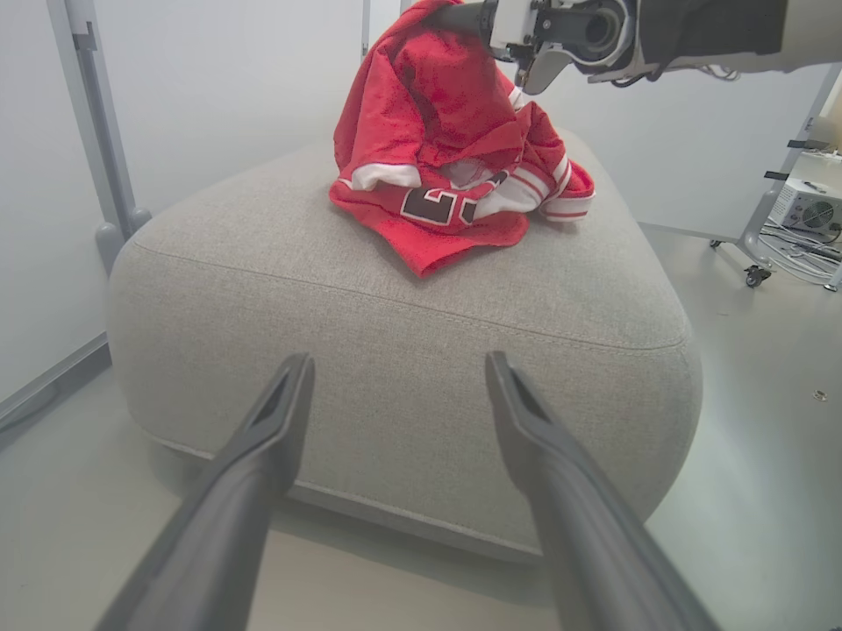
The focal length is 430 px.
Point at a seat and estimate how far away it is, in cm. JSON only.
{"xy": [408, 290], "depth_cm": 32.8}
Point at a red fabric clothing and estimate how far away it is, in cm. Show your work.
Pixel: (441, 132)
Edges: (364, 59), (505, 246)
Apparent span = √((505 - 364)² + (246 - 59)²) = 234 px
Physical span ≈ 19.5 cm
Distance = focal length · physical span / apparent span = 430 · 19.5 / 234 = 35.8 cm
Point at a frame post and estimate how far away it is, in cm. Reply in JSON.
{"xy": [96, 113], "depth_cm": 58.0}
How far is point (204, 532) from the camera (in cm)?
6.1
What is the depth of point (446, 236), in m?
0.35
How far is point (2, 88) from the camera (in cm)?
45.5
